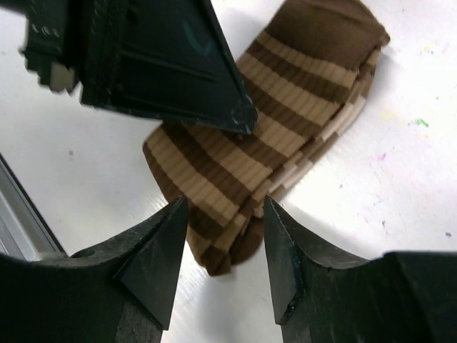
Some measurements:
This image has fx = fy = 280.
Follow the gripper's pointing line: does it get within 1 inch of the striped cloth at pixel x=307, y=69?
No.
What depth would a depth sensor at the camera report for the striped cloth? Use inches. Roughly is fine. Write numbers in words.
Seven inches.
